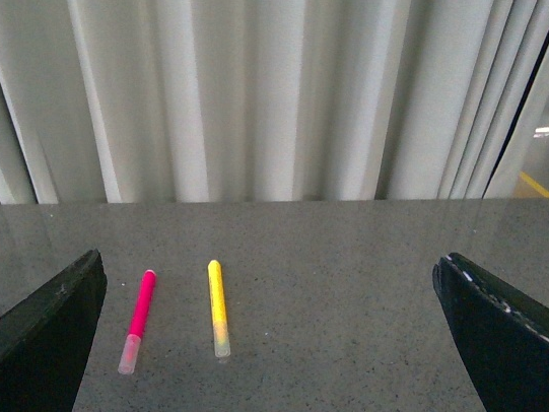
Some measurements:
From the fingertips, the distance to the pink pen near <132, 345> comes to 36.6 cm.
